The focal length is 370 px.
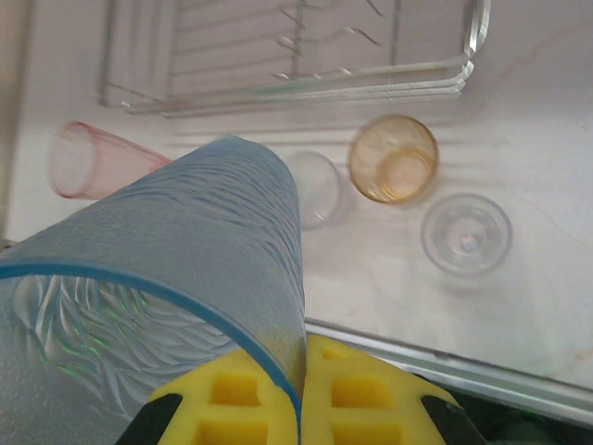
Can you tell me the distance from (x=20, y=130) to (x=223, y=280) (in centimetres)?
82.6

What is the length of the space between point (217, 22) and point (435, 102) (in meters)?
0.313

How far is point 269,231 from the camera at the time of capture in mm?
103

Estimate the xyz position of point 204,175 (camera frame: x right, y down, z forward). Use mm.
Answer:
(-29, -15, 117)

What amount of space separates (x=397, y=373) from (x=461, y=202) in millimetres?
307

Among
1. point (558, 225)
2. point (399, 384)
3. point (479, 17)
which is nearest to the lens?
point (399, 384)

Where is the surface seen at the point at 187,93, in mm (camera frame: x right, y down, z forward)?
(-149, -179, 503)

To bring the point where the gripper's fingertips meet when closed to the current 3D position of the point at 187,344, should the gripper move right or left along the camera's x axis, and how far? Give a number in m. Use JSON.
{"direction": "left", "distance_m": 0.037}

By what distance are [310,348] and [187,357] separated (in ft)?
0.194

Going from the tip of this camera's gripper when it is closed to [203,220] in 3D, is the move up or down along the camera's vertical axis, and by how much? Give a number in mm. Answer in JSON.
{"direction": "up", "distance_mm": 34}

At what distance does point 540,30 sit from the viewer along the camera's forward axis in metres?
0.320

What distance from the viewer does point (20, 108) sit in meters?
0.694

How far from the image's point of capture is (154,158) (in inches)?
18.28

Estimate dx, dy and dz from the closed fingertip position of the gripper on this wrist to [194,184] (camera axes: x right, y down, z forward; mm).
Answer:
(-30, -44, 11)

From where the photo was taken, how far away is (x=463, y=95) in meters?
0.347

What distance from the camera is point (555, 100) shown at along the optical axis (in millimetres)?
313

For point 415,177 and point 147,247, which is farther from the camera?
point 415,177

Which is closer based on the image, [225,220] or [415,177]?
[225,220]

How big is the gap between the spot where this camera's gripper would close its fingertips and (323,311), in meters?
0.311

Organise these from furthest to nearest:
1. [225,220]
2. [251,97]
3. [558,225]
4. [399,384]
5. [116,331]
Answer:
[251,97]
[558,225]
[116,331]
[225,220]
[399,384]

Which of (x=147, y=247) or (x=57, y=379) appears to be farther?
(x=57, y=379)

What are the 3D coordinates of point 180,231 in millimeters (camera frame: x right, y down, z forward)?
(-24, 2, 76)

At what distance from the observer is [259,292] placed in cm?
7.5

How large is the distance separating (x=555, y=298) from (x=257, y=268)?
0.325 m

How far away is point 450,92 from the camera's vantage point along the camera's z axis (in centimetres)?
35.0

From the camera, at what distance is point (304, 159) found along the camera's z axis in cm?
41.8

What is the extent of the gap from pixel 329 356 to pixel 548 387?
323mm
